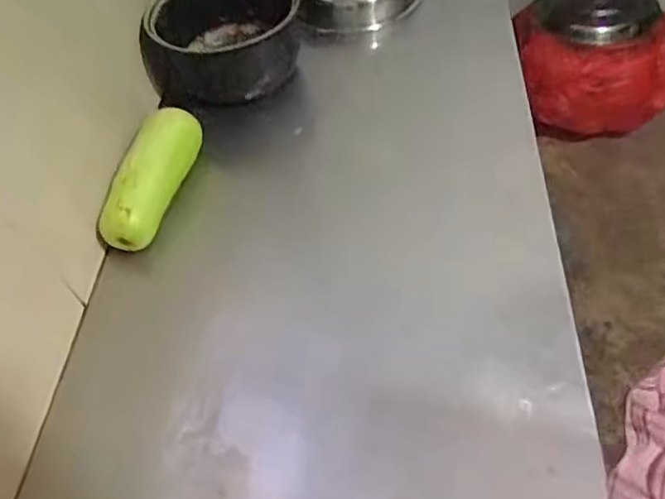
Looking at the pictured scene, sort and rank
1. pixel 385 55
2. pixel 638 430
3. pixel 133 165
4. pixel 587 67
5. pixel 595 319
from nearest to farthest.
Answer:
pixel 638 430
pixel 587 67
pixel 595 319
pixel 133 165
pixel 385 55

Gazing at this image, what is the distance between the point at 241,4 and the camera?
0.97m

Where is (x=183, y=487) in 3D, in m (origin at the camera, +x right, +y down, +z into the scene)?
(-0.134, 0.215, 0.554)

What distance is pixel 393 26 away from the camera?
3.311 feet

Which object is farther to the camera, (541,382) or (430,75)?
(430,75)

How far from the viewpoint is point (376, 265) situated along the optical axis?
32.02 inches

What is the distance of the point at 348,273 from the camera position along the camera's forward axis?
0.81m

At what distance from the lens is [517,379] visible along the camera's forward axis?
0.60m

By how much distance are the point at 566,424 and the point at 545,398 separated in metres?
0.03

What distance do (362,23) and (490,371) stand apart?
626mm

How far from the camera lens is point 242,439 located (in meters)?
0.72

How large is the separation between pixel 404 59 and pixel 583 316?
0.61m

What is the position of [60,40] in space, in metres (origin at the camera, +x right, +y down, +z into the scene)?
(-0.328, -0.252, 0.742)

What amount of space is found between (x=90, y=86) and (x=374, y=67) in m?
0.45

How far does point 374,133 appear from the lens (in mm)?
1025

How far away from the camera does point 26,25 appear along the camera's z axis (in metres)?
0.74

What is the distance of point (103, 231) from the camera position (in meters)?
0.70

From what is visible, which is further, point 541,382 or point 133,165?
point 133,165

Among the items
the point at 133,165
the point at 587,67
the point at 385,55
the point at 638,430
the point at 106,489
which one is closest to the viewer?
the point at 638,430

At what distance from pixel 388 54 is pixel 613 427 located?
27.00 inches

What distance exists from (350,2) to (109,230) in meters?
0.55

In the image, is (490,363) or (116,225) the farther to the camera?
(116,225)

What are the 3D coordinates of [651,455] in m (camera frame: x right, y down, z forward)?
(0.155, 0.100, 0.298)
